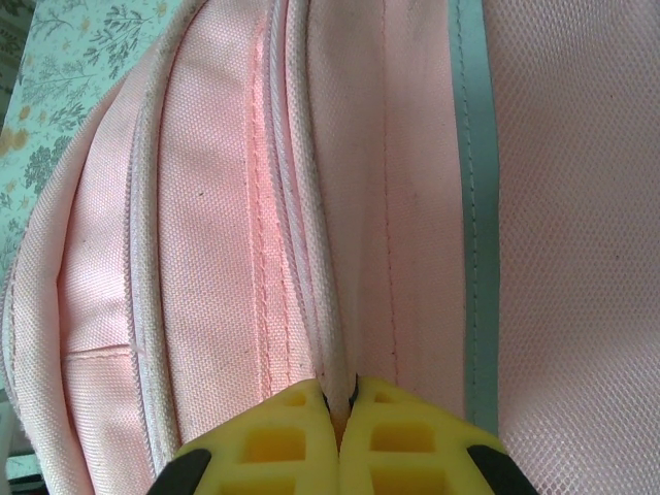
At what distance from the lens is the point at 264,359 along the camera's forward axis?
10.1cm

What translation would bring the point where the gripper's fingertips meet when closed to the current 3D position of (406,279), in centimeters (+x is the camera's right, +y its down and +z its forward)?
(1.8, -2.7, 1.1)

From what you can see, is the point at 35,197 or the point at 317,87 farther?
the point at 35,197

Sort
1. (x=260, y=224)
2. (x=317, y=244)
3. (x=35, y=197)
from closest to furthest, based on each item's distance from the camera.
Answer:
1. (x=317, y=244)
2. (x=260, y=224)
3. (x=35, y=197)

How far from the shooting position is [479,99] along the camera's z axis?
10.0 centimetres

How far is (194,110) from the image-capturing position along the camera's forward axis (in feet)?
0.353

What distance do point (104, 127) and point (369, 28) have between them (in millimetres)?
86

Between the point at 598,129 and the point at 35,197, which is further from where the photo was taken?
the point at 35,197

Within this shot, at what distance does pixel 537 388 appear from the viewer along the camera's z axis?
101 millimetres

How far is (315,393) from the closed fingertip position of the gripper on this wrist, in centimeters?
1.3

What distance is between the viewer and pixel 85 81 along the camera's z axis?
19.75 inches

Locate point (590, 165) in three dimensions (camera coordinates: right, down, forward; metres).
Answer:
(0.066, -0.021, 0.102)

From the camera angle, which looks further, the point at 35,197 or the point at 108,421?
the point at 35,197

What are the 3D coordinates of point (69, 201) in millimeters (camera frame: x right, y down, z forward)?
(-83, -14, 125)

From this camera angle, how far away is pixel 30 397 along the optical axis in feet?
0.379

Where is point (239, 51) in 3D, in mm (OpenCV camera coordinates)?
(-25, -53, 109)

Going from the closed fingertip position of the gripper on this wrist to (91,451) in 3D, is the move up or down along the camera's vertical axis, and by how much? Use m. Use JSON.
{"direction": "down", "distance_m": 0.024}

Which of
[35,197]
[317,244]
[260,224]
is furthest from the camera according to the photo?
[35,197]

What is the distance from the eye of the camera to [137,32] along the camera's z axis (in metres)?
0.475

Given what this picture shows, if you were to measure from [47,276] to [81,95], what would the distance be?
48.6 centimetres

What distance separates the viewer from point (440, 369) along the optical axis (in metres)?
0.103

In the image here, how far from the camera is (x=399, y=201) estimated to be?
0.343 ft

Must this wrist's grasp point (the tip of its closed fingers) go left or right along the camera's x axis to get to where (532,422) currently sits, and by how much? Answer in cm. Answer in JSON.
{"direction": "right", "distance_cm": 4.9}

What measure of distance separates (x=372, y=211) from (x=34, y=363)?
4.23 inches

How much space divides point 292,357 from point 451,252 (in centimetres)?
4.8

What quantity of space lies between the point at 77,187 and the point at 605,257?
0.504 ft

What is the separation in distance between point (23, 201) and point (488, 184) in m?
0.605
